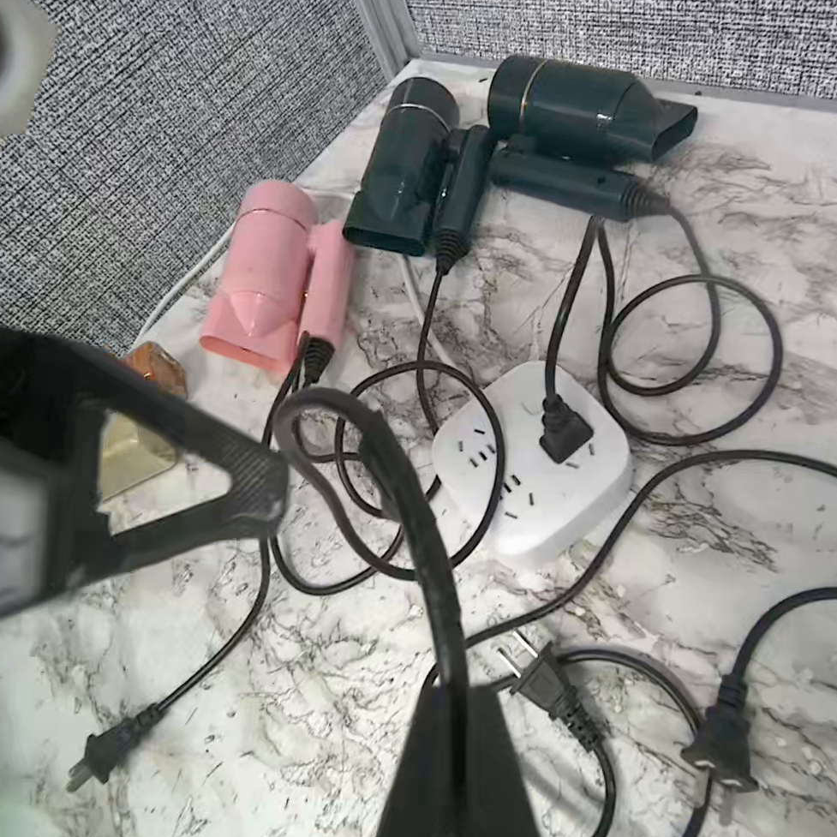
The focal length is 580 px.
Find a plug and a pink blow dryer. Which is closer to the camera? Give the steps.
Plug: pixel (118, 741), depth ≈ 34.3 cm
Pink blow dryer: pixel (283, 288), depth ≈ 46.1 cm
Depths: 34.3 < 46.1
Closer to the camera: plug
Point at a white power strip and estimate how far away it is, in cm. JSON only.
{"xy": [558, 498], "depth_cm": 31.3}
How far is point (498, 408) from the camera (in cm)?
35.4
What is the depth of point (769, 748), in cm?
25.3
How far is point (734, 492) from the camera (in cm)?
31.5
